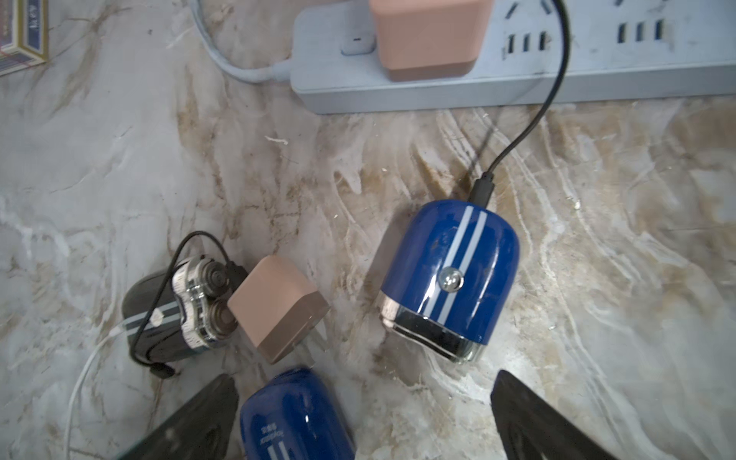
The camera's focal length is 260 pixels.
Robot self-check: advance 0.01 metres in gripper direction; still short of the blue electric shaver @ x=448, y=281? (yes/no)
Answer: Yes
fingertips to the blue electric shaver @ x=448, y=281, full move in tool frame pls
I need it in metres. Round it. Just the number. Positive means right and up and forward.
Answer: 0.04, 0.02, 0.03
